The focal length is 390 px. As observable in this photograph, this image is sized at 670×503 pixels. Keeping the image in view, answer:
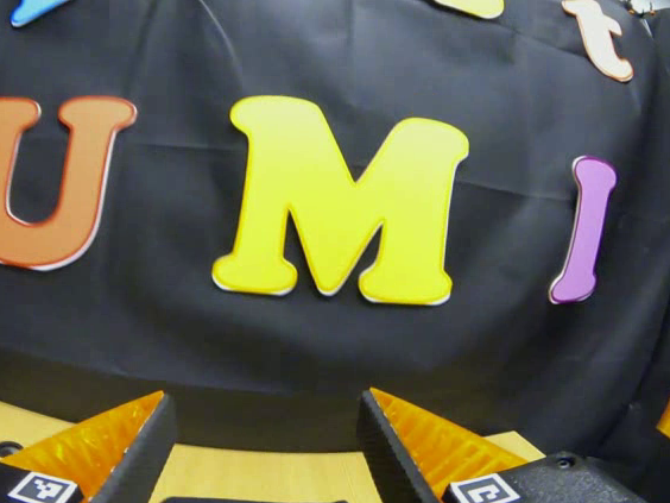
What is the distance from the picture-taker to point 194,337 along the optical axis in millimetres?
500

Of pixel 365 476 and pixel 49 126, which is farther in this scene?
pixel 365 476

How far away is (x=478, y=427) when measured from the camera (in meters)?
0.650

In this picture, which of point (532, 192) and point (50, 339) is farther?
point (532, 192)

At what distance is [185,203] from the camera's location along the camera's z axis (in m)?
0.487

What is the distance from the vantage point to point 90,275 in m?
0.461

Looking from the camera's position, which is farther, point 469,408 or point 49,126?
point 469,408

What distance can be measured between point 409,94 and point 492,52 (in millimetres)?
243

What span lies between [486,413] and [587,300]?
0.330m

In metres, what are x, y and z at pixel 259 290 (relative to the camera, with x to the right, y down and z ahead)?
(-0.103, 0.062, 0.514)

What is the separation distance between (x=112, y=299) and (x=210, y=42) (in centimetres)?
46.2

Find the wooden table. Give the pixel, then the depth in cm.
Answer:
[244,469], 55.5 cm

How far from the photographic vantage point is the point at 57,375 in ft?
1.482

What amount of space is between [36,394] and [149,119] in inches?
21.68

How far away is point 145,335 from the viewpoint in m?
0.485

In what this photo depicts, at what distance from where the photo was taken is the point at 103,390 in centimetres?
47.3

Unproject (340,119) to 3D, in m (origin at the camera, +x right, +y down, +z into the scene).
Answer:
(0.012, -0.218, 0.524)

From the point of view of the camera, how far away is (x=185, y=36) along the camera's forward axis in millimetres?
460
